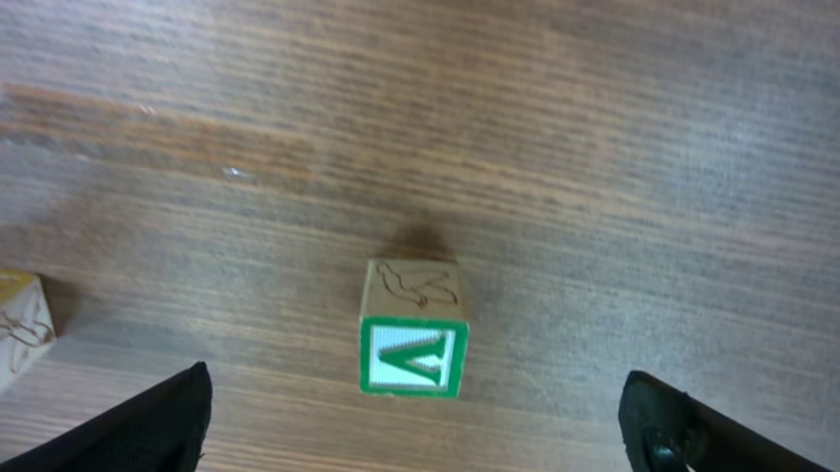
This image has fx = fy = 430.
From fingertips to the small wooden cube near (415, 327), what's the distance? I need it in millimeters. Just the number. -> 22
